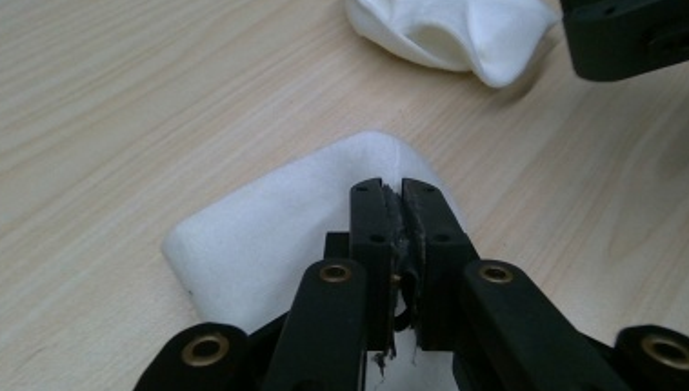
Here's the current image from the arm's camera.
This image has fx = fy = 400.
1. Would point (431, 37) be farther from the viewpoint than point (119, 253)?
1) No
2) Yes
2) Yes
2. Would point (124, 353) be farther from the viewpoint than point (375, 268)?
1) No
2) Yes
2) Yes
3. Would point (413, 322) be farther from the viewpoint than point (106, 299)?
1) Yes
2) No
2) No
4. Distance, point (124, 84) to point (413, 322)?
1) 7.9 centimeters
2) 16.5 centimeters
2) 16.5 centimeters
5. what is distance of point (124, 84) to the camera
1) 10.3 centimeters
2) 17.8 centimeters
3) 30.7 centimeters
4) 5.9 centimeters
2) 17.8 centimeters
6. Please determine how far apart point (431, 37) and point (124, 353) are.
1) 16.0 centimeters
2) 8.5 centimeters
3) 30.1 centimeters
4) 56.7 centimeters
1) 16.0 centimeters
